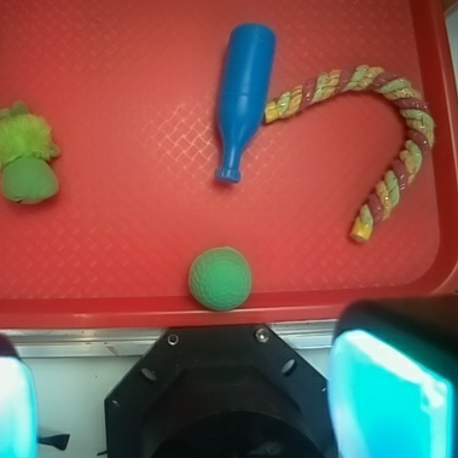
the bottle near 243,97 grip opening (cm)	3.2
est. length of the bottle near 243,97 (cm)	11.0
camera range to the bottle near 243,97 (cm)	26.7
